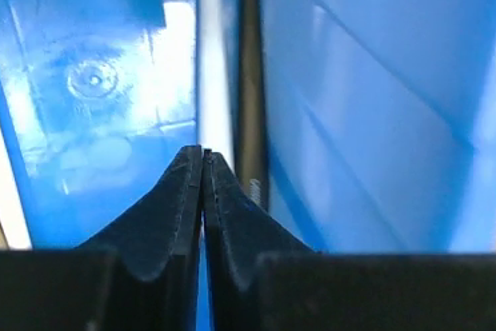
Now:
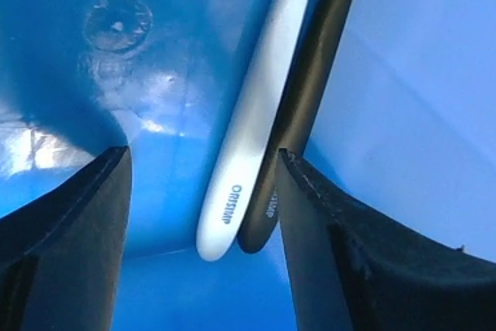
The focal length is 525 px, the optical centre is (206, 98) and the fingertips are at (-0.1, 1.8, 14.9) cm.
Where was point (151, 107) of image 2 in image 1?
[136, 131]
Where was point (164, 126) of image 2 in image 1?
[152, 144]
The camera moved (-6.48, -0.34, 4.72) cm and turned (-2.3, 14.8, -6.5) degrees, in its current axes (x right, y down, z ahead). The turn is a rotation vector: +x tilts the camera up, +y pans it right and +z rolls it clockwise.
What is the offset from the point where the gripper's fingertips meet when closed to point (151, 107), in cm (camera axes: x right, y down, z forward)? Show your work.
Same point in image 1: (136, 131)
Lens distortion: small
Without the rotation = (136, 131) rotated by (2.3, -14.8, 6.5) degrees = (-12, 95)
Shift in x = -12 - 151 = -163 px
Pixels from centre = -12 - 206 = -218 px
Depth = (focal length * move right - pixels from centre * move ahead) / shift = (525 * (-6.48) - (-218) * 4.72) / (-163) = (-3402 - (-1028.96)) / (-163) = -2373.04 / (-163) = 14.6 cm
Right of the camera = (x - centre x) * depth / focal length = (151 - 206) * 14.6 / 525 = -1.5 cm
Down from the camera = (y - centre y) * depth / focal length = (107 - 98) * 14.6 / 525 = 0.3 cm
Offset = (right, down, depth) - fingertips = (-1.5, 0.3, 14.6) - (-0.1, 1.8, 14.9) = (-1.4, -1.5, -0.3) cm
Between the fingers? maybe
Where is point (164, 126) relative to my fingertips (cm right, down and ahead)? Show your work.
Same point in image 1: (152, 144)
Lens distortion: small
Without the rotation = (152, 144) rotated by (2.3, -14.8, 6.5) degrees = (4, 110)
Shift in x = 4 - 164 = -160 px
Pixels from centre = 4 - 206 = -202 px
Depth = (focal length * move right - pixels from centre * move ahead) / shift = (525 * (-6.48) - (-202) * 4.72) / (-160) = (-3402 - (-953.44)) / (-160) = -2448.56 / (-160) = 15.3 cm
Right of the camera = (x - centre x) * depth / focal length = (164 - 206) * 15.3 / 525 = -1.2 cm
Down from the camera = (y - centre y) * depth / focal length = (126 - 98) * 15.3 / 525 = 0.8 cm
Offset = (right, down, depth) - fingertips = (-1.2, 0.8, 15.3) - (-0.1, 1.8, 14.9) = (-1.1, -1.0, 0.4) cm
Between the fingers? maybe
